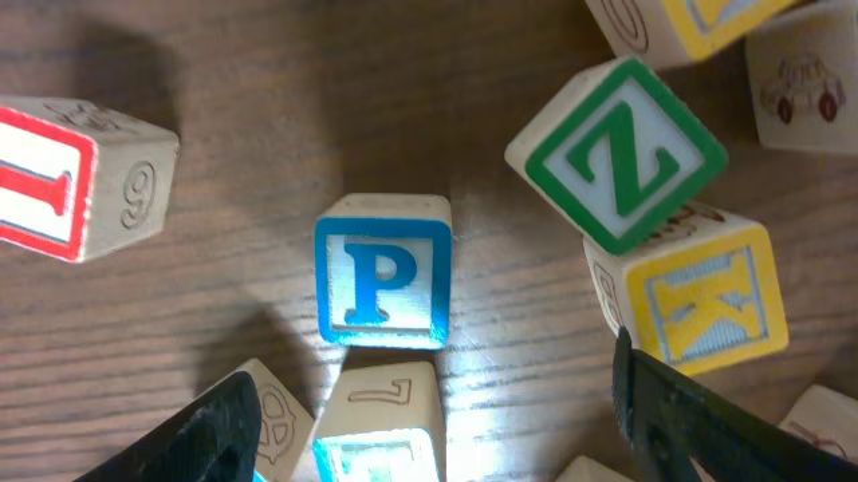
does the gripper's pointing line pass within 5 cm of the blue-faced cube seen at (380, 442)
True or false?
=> true
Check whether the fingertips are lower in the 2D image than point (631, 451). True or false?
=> False.
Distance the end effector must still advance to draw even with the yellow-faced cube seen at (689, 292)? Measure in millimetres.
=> 7 mm forward.
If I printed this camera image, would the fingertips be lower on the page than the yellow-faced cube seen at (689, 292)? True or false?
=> True.
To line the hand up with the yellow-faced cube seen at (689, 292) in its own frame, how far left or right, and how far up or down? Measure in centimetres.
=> Go 5.6 cm right and 2.3 cm up.
